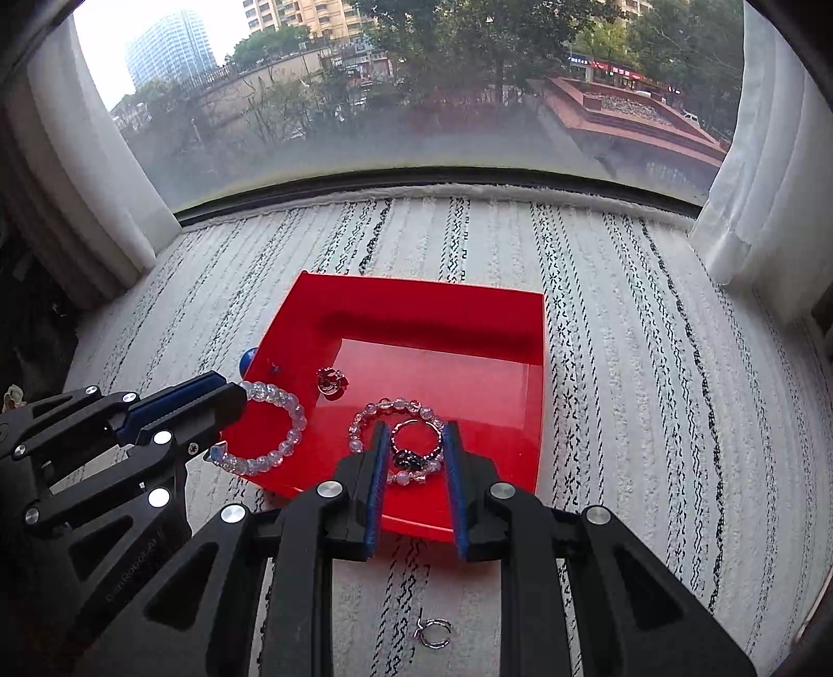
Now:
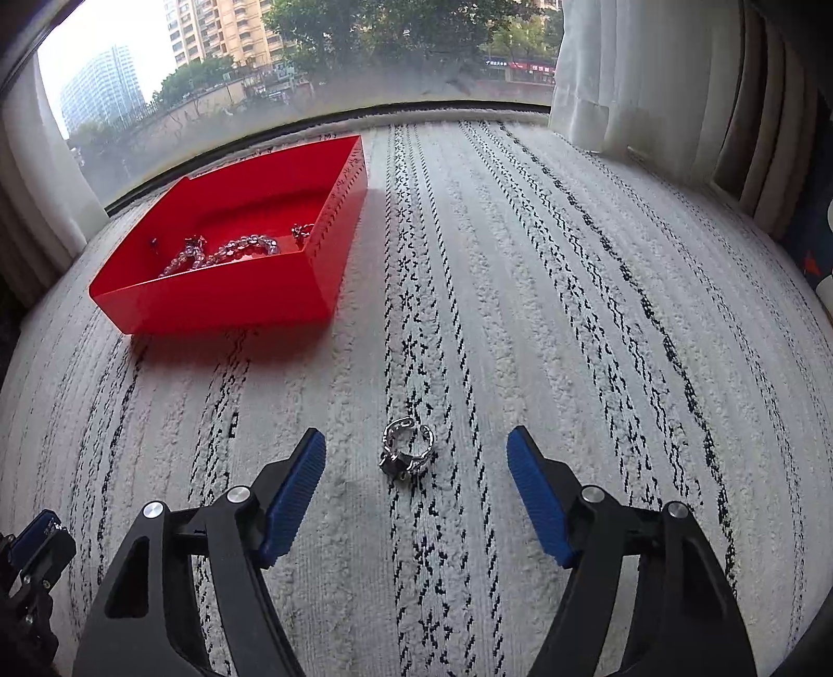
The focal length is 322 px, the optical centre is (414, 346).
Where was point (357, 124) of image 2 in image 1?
[495, 194]
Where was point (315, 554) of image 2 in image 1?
out of view
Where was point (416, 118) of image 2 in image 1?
[561, 200]
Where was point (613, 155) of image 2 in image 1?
[737, 288]
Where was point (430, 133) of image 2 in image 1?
[578, 230]
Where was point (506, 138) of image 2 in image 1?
[651, 255]
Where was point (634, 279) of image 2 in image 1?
[723, 497]
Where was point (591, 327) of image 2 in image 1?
[679, 551]
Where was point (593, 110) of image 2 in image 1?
[738, 246]
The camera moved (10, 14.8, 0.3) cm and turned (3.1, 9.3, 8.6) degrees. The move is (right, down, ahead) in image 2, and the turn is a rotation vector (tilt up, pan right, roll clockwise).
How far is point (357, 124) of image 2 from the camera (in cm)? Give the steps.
Match in image 1: (495, 194)
Lens distortion: too large to triangulate
Estimated depth ≈ 39.6 cm
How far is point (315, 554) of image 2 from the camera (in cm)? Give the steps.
Match in image 1: out of view, so can't triangulate
Estimated depth ≈ 10.9 cm
